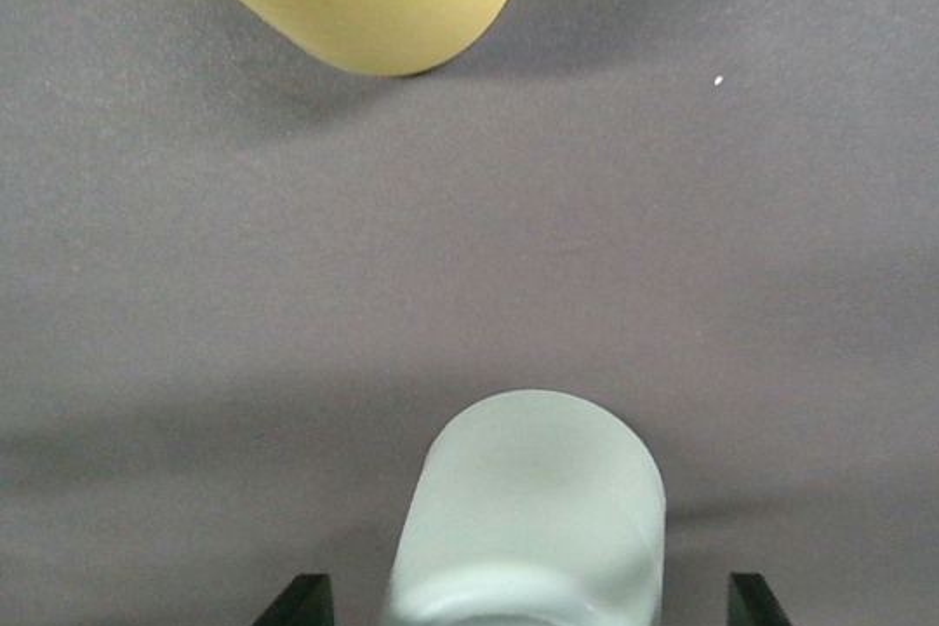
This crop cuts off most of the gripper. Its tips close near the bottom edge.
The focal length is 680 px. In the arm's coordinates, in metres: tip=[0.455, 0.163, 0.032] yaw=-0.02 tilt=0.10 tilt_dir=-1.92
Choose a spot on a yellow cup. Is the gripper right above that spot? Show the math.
Yellow cup: pixel (388, 9)
Spot straight below the gripper: (516, 605)
Gap right in the picture ≈ -0.024 m
Gap up in the picture ≈ 0.137 m
Picture right, in the arm's axes = (cos(yaw), sin(yaw)) = (cos(-0.02), sin(-0.02)) = (1.000, -0.020)
Picture up, in the arm's axes = (-sin(yaw), cos(yaw)) = (0.020, 1.000)
Move = gap right × picture right + gap up × picture up = -0.024 × (1.000, -0.020) + 0.137 × (0.020, 1.000) = (-0.021, 0.137) m
Goal = tip + move = (0.455, 0.163) + (-0.021, 0.137) = (0.434, 0.300) m
Length of the move = √((-0.021)² + 0.137²) = 0.139 m
Lined up (within 0.02 m)? 0.139 ≥ 0.02, so no
